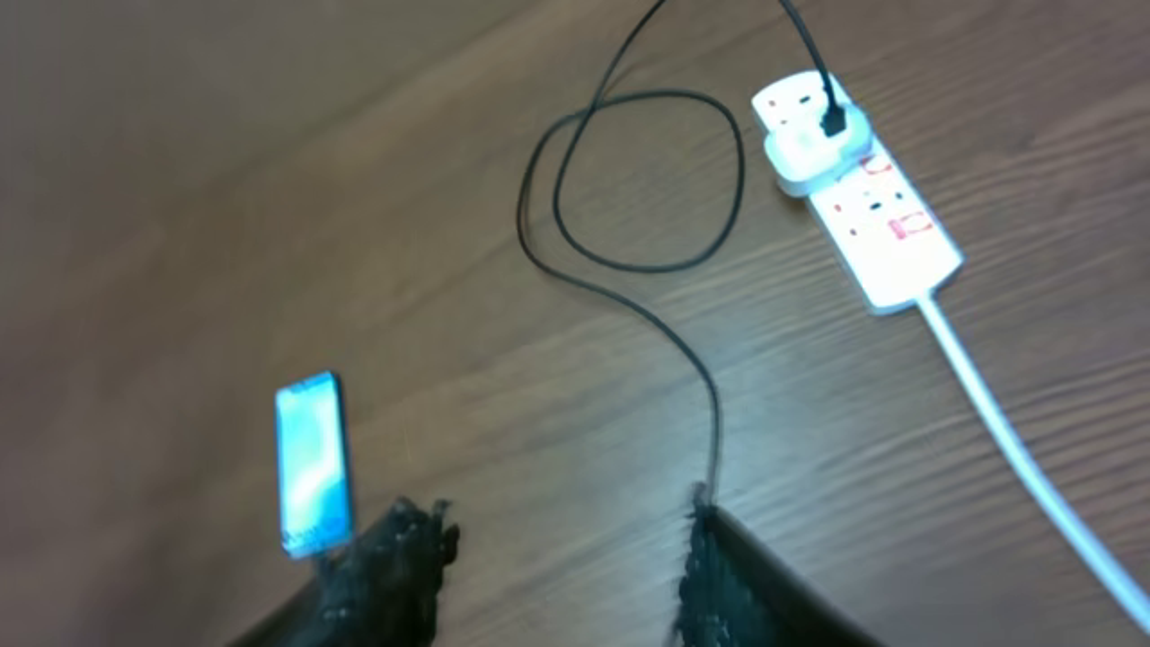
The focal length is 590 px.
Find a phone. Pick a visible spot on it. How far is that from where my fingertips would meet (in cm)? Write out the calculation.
Where the fingertips would meet: at (568, 535), depth ~ 9.5 cm
Phone: at (317, 529), depth ~ 52.1 cm
Forward = object depth - fingertip depth = 52.1 - 9.5 = 42.6 cm
Right of the fingertips ~ -22.6 cm
Down from the fingertips ~ 15.2 cm
Straight-line distance = sqrt(forward**2 + right**2 + down**2) = sqrt(42.6**2 + (-22.6)**2 + 15.2**2) = 50.6 cm
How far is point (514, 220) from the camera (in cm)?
55.7
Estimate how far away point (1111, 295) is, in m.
0.368
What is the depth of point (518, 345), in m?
0.514
